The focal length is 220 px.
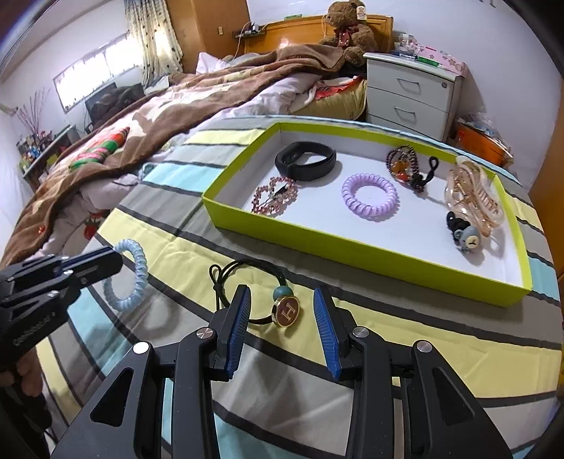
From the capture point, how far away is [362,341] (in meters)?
0.070

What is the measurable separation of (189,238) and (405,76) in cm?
95.2

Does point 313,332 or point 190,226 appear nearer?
point 313,332

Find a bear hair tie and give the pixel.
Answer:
[465, 237]

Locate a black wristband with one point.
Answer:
(305,161)

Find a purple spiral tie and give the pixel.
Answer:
[370, 196]

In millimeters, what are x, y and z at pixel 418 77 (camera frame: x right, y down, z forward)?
(536, -619, 538)

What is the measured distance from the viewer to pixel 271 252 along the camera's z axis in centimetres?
16.4

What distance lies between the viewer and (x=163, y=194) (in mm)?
237

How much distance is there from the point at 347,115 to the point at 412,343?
95.1cm

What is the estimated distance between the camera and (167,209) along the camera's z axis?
0.217 m

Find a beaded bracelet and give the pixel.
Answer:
[402,162]

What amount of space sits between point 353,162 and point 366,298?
0.152 meters

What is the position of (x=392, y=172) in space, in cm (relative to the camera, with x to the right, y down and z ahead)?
(11.5, -6.6, 19.4)

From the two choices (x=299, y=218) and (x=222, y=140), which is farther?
(x=222, y=140)

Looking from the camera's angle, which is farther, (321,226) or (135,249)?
(321,226)

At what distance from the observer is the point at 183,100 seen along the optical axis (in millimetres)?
820

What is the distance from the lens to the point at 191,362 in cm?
6.0

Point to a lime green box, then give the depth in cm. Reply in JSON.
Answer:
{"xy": [353, 247], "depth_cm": 12.6}

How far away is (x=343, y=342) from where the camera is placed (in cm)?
7.1

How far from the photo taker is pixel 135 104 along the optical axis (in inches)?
47.65

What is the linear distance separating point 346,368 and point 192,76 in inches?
80.55

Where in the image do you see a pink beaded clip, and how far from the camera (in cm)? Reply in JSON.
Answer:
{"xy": [275, 196], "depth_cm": 19.2}
